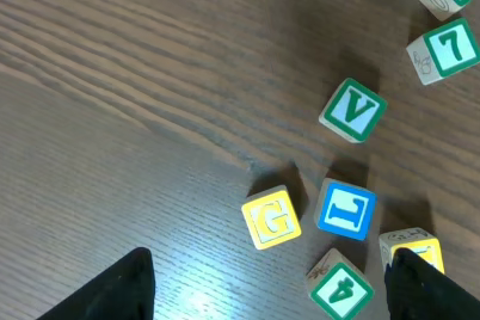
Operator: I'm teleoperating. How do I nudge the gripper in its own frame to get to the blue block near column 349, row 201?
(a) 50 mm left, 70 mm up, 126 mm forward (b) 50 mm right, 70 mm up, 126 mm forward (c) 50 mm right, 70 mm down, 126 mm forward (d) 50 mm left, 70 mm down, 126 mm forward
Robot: (c) 50 mm right, 70 mm down, 126 mm forward
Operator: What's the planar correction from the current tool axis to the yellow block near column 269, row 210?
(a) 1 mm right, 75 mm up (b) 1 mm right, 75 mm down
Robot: (b) 1 mm right, 75 mm down
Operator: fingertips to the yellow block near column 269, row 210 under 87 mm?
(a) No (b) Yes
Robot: (a) No
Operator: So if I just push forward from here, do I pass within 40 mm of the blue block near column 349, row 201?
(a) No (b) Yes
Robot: (a) No
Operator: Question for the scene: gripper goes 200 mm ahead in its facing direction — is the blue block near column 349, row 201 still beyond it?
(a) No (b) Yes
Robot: (a) No
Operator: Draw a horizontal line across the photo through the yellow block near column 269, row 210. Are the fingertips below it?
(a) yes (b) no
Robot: (a) yes
